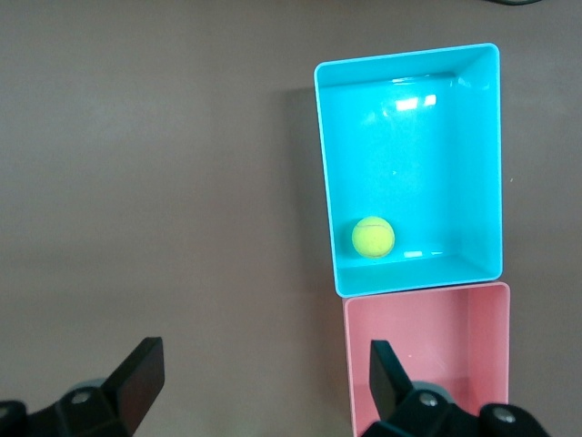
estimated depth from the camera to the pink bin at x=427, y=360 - 0.617m.
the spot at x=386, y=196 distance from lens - 0.578m.
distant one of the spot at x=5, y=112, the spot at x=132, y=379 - The spot at x=5, y=112.
